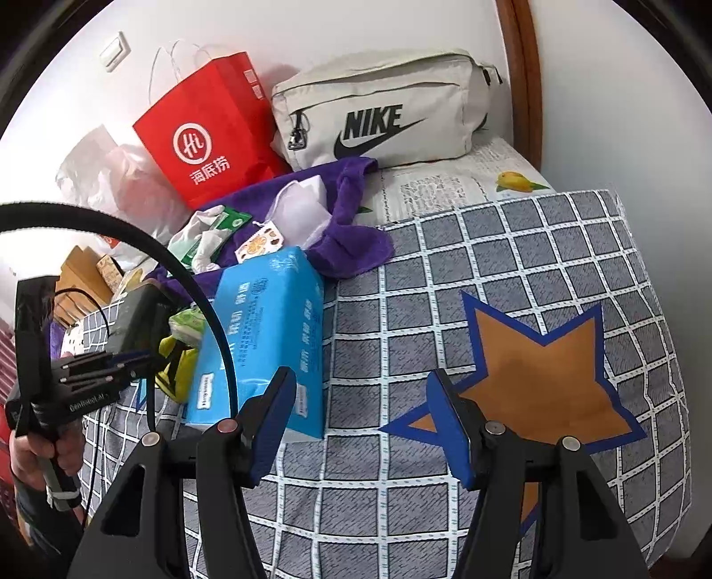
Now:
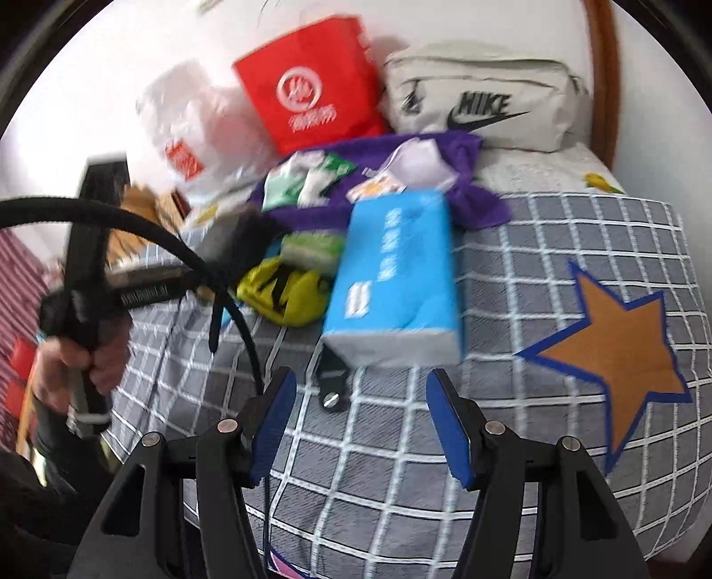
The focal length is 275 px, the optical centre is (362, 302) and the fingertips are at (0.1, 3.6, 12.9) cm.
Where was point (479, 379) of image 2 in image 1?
[338, 458]
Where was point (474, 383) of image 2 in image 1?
[331, 463]
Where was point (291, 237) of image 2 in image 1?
[176, 315]
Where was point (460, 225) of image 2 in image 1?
[331, 277]
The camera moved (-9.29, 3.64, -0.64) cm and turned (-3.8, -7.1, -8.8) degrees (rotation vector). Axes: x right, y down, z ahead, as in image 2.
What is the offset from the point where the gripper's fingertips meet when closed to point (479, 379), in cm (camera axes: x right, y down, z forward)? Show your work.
In image 1: (338, 458)
Lens distortion: too large to triangulate
Estimated depth ≈ 17.8 cm
Right of the camera ≈ 8.4 cm
Down from the camera ≈ 5.5 cm
From the fingertips = (right, down, depth) − fingertips = (8.4, 5.5, 17.8) − (0.1, 3.6, 12.9) = (8.3, 1.9, 4.9) cm
Between the fingers? no
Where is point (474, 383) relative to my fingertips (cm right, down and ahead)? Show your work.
In image 1: (331, 463)
Lens distortion: too large to triangulate
Estimated depth ≈ 17.8 cm
Right of the camera ≈ 8.0 cm
Down from the camera ≈ 5.7 cm
From the fingertips = (right, down, depth) − fingertips = (8.0, 5.7, 17.8) − (0.1, 3.6, 12.9) = (7.9, 2.1, 4.9) cm
Between the fingers? no
